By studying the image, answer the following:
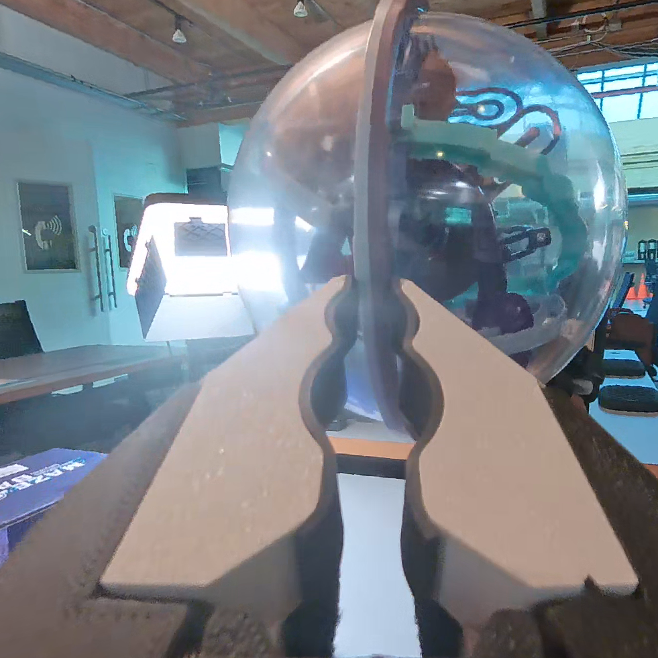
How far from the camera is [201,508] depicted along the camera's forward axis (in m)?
0.07

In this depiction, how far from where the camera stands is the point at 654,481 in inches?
2.91

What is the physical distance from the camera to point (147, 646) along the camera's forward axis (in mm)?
60

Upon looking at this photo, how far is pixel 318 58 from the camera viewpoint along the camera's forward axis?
158mm

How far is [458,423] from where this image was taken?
86 mm

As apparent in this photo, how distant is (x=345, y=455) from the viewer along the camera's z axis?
1.03 metres

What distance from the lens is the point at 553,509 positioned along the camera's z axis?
0.07 metres
